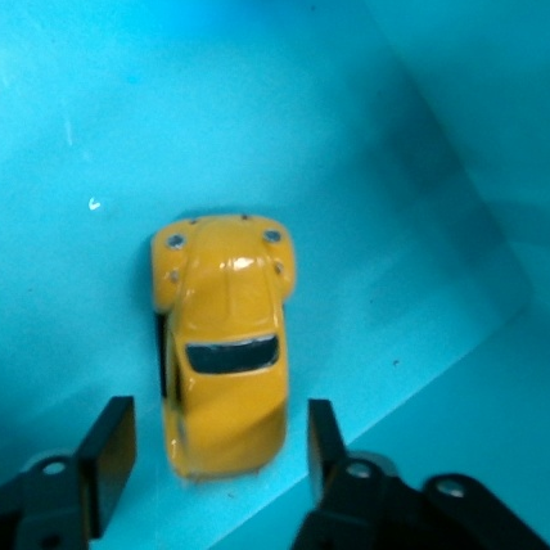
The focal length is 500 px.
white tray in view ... no
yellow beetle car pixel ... (224, 351)
